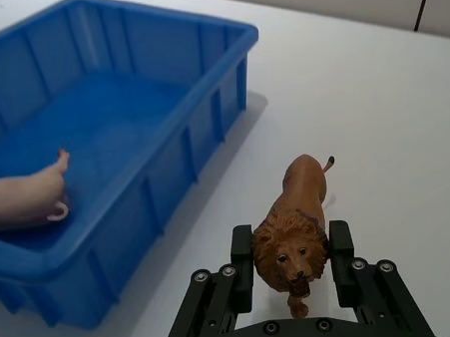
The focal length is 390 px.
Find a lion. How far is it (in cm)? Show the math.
Pixel: (298, 197)
Opposite edges: (254, 233), (326, 237)
Span in the image = √((326 - 254)² + (237 - 233)²) = 72 px
True span ≈ 3.0 cm
Distance = focal length · true span / span in the image = 390 · 3.0 / 72 = 16.2 cm
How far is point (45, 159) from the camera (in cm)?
29.3
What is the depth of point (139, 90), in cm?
36.3
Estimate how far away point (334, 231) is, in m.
0.16
